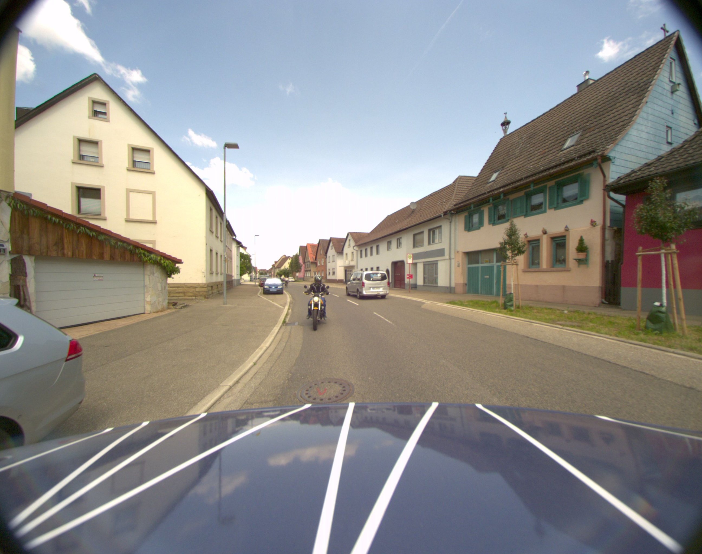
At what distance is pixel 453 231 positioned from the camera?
1786 centimetres

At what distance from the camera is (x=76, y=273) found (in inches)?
283

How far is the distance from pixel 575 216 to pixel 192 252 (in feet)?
65.6

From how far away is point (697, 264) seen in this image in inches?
289

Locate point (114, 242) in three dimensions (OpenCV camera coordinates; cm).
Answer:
(-763, -121, 792)

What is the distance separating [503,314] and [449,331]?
396 centimetres

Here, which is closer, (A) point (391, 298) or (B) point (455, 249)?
(A) point (391, 298)

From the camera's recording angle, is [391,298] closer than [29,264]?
No

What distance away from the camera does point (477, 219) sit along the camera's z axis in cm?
1627

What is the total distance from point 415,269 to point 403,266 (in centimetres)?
228

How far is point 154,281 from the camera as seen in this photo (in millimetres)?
9752

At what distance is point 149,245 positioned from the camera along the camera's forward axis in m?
14.3

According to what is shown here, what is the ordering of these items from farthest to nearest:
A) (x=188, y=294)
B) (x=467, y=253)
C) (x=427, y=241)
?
(x=427, y=241)
(x=467, y=253)
(x=188, y=294)

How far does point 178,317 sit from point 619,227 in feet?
57.9

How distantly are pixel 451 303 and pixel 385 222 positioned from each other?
77.1ft

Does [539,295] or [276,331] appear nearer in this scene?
[276,331]

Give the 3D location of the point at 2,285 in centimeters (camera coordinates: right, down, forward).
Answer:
(-744, 13, 524)

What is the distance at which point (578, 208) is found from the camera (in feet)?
34.4

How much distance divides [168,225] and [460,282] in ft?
62.4

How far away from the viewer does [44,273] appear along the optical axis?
6416 millimetres

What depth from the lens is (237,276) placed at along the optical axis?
37.7 m

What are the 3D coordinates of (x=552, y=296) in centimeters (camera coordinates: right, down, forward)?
(922, 75, 1136)

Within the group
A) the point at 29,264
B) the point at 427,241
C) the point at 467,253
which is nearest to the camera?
the point at 29,264
